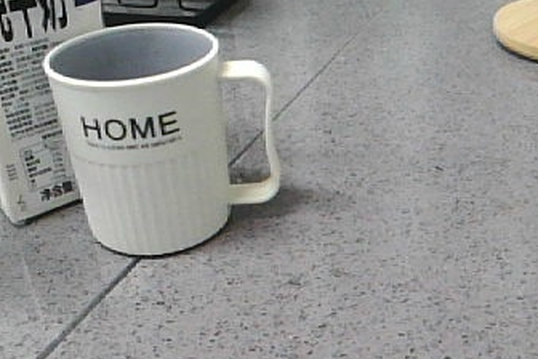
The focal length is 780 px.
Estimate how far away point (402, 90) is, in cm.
55.3
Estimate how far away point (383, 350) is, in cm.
32.2
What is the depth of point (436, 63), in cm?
59.4
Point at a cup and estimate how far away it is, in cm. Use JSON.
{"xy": [136, 87], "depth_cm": 33.8}
